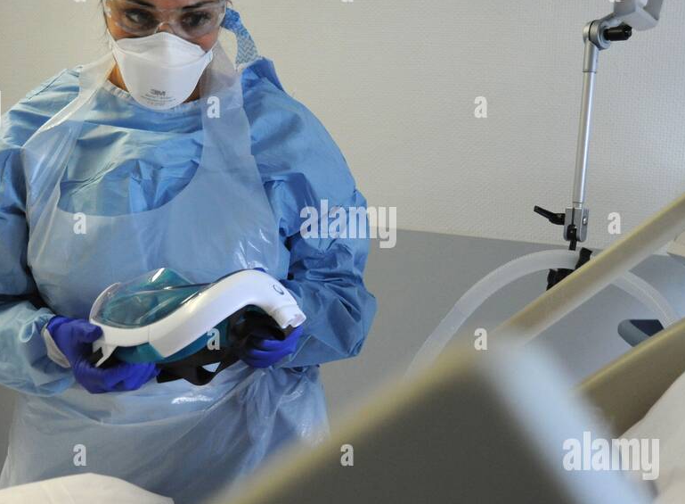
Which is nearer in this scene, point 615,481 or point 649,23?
point 615,481

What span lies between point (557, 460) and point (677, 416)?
0.69 m

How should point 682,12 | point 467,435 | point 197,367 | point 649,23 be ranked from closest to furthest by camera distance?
point 467,435 < point 197,367 < point 649,23 < point 682,12

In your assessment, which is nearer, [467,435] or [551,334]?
[467,435]

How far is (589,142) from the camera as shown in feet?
7.42

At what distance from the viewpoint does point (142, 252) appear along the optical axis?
1.37 metres

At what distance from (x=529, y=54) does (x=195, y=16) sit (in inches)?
51.0

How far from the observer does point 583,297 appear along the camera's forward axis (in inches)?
44.2

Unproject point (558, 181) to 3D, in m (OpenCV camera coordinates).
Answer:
(0.61, -0.20, 2.57)

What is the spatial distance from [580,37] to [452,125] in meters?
0.43

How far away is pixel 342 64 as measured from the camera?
255cm

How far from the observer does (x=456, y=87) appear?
8.35 feet

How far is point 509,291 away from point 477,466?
87.0 inches

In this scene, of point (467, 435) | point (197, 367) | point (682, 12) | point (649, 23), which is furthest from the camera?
point (682, 12)

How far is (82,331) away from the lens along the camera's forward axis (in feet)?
4.09

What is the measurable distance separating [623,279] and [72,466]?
129 cm

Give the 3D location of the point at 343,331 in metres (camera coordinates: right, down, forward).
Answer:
(0.00, 0.13, 1.50)

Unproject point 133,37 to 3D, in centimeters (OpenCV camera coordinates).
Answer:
(-34, -34, 146)

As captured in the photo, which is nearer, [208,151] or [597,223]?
[208,151]

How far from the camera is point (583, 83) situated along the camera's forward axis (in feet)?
7.06

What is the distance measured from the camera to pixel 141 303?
4.07 ft

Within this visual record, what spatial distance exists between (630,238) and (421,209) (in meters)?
1.46

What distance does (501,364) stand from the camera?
1.28 ft
